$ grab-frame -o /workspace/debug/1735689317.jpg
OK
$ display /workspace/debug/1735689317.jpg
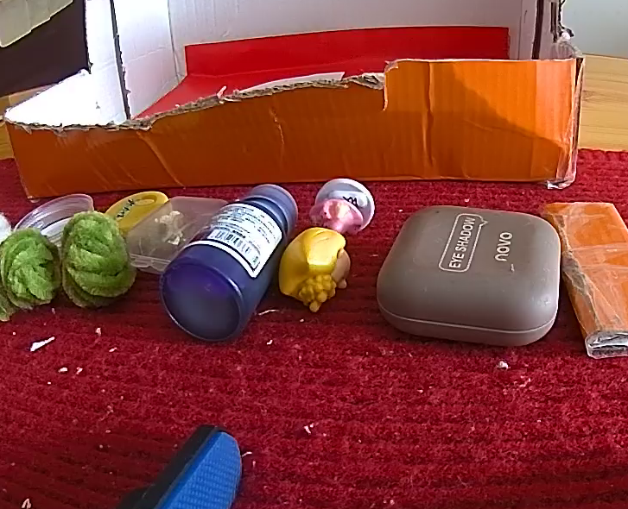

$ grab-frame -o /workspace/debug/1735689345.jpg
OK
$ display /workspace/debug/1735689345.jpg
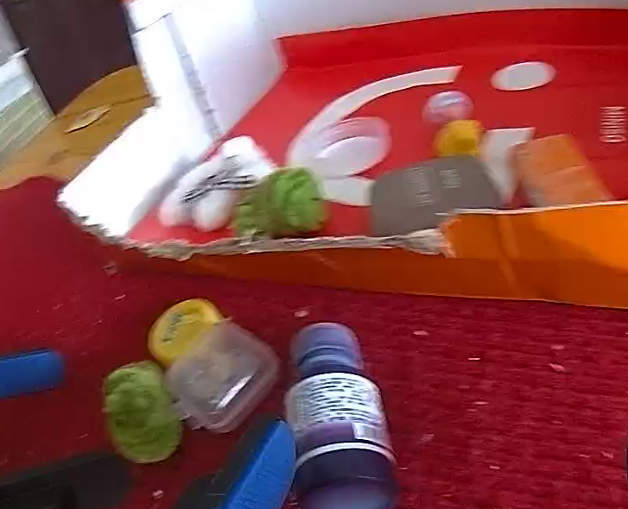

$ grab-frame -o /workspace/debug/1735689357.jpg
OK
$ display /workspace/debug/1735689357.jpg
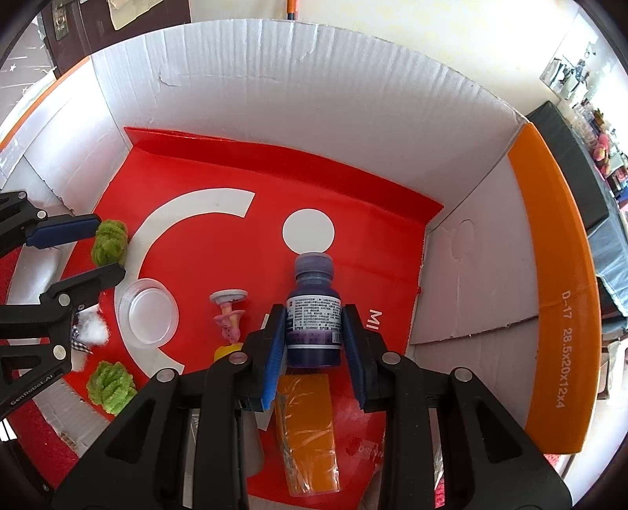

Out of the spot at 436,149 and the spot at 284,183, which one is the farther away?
spot at 284,183
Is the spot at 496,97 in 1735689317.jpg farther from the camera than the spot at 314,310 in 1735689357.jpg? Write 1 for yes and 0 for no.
1
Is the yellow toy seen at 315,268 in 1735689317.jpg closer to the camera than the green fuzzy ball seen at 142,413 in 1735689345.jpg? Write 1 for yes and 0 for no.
1
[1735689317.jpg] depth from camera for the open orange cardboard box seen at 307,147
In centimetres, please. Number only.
21.5
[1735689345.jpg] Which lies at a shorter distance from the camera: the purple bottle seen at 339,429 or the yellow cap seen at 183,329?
purple bottle
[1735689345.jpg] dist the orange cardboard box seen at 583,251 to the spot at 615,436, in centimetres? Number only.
5.6
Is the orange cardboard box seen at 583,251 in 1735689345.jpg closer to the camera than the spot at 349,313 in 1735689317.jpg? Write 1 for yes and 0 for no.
1
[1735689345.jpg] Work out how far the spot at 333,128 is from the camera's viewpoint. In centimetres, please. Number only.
30.0
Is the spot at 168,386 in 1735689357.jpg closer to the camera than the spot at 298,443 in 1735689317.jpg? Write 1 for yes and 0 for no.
1
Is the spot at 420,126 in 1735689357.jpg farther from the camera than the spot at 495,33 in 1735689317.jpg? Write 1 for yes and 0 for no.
0
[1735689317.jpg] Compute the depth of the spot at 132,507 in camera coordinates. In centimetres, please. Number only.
8.3
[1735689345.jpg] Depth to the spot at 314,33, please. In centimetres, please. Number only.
34.8
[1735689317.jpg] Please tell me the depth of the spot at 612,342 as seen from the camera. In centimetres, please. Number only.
12.5
